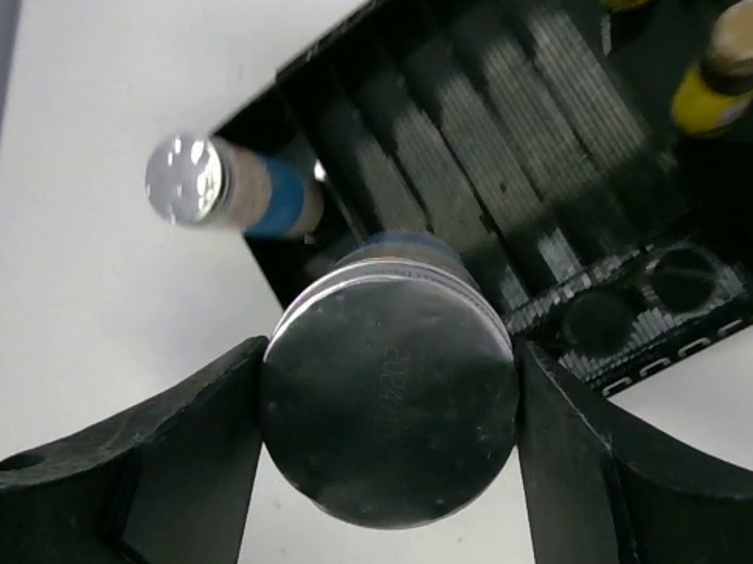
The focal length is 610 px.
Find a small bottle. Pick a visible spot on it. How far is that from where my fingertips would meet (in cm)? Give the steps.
Where the fingertips would meet: pixel (391, 354), depth ~ 14.9 cm
Small bottle: pixel (205, 181), depth ~ 37.0 cm
Ahead = object depth - fingertip depth = 37.0 - 14.9 = 22.1 cm
Right of the fingertips ~ -12.1 cm
Down from the fingertips ~ -7.7 cm
Distance = sqrt(ahead**2 + right**2 + down**2) = sqrt(22.1**2 + (-12.1)**2 + (-7.7)**2) = 26.3 cm
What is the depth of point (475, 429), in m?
0.131
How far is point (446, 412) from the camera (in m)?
0.130
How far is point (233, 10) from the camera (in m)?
0.534
